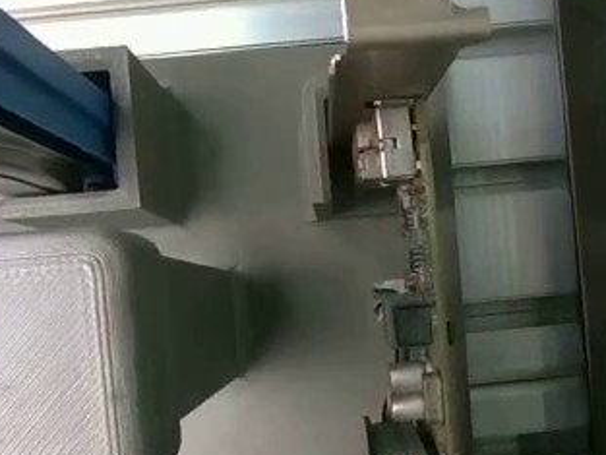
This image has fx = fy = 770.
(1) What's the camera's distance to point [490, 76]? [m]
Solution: 0.224 metres
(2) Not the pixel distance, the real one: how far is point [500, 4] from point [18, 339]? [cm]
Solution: 18.7 centimetres
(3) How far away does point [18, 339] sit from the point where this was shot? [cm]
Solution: 7.9 centimetres
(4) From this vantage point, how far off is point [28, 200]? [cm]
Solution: 18.2 centimetres
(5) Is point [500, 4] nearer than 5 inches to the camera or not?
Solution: no
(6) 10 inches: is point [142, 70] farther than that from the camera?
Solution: no
